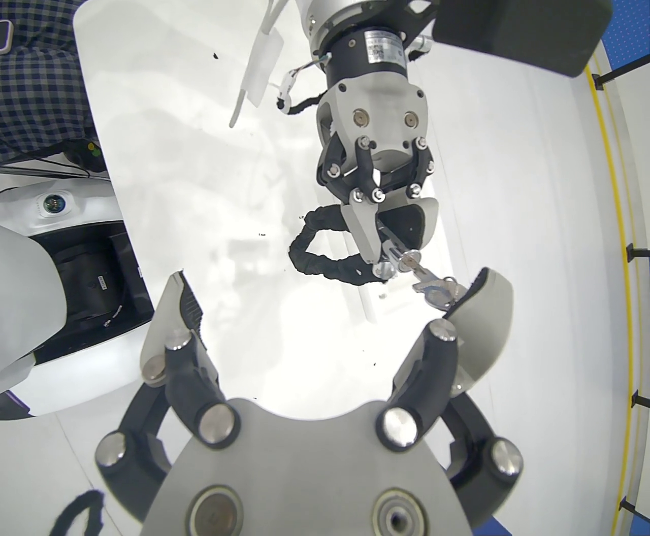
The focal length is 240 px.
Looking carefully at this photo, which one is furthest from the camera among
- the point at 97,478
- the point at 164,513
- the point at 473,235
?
the point at 473,235

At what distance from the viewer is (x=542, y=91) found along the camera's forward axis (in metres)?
1.523

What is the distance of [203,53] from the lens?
0.407m

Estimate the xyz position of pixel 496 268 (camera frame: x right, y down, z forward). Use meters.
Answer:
(1.117, 0.049, 1.423)

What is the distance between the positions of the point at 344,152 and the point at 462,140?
156.5cm

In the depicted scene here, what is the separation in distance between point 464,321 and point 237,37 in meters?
0.587

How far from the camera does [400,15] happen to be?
13.7cm

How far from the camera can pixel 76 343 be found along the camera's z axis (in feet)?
1.974

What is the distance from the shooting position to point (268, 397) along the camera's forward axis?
0.462m

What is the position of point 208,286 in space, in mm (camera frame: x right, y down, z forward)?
(-191, 46, 426)

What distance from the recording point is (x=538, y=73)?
150.6cm

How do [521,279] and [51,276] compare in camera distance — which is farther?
[521,279]

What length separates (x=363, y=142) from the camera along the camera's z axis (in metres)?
0.153

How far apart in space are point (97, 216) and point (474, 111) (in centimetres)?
184.6

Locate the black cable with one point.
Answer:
[310, 262]

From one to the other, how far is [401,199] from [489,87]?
188.4cm

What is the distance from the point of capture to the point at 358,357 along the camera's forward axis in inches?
20.13

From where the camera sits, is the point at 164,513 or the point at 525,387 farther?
the point at 525,387
